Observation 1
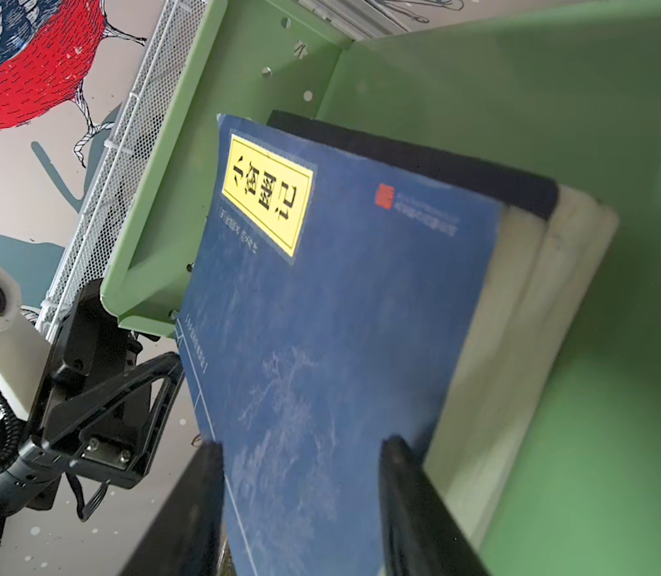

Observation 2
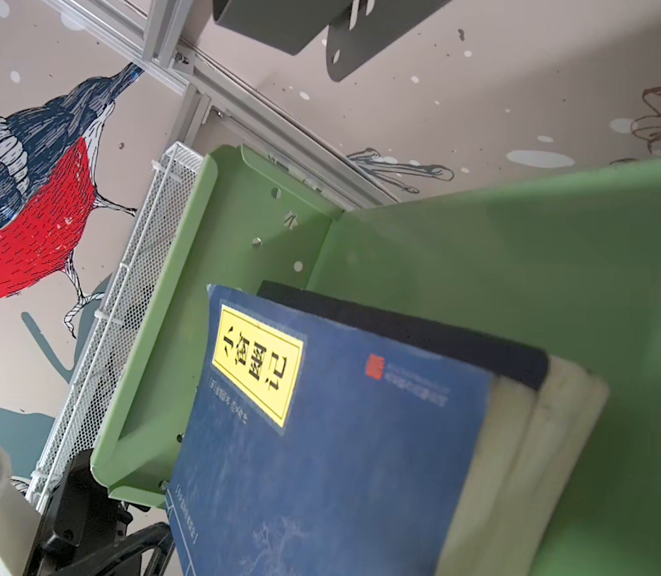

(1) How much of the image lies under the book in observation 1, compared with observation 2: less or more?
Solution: more
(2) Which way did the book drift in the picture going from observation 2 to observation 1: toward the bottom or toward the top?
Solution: toward the top
